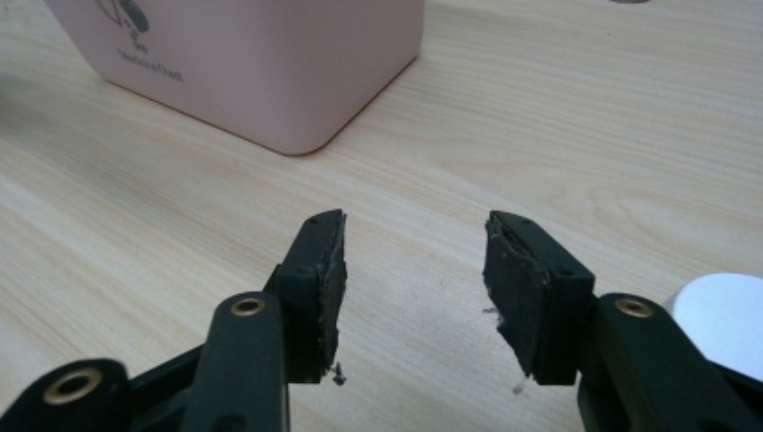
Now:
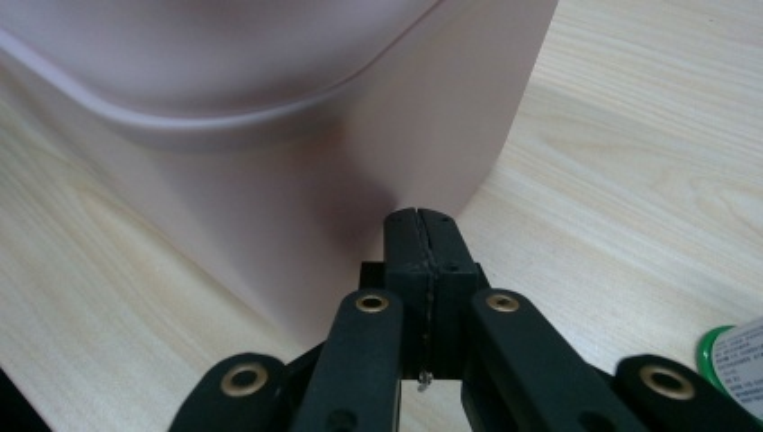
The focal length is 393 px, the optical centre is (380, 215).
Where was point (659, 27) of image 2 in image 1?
[560, 44]
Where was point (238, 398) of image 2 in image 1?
on the gripper
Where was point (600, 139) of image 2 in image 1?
[497, 157]
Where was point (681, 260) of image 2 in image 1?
hidden
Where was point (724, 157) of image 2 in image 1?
[623, 164]
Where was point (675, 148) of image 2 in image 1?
[574, 159]
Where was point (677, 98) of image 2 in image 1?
[576, 109]
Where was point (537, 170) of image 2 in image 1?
[429, 195]
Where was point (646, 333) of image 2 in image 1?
hidden
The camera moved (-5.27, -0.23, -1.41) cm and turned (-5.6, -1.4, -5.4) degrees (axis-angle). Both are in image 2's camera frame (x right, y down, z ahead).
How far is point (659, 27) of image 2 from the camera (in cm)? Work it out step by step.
Match in image 1: (560, 44)
Lens distortion: small
With the camera's turn undone = (560, 44) rotated by (5.6, 1.4, 5.4) degrees = (599, 13)
Parallax in x = 599 - 659 = -60 px
Pixels from centre = 599 - 380 = 219 px
Depth = (focal length * move right - pixels from centre * move ahead) / parallax = (393 * (-5.27) - 219 * (-1.41)) / (-60) = (-2071.11 - (-308.79)) / (-60) = -1762.32 / (-60) = 29.4 cm
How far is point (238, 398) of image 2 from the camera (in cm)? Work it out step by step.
Match in image 1: it moves with the camera, so can't triangulate
Estimated depth ~ 5.3 cm
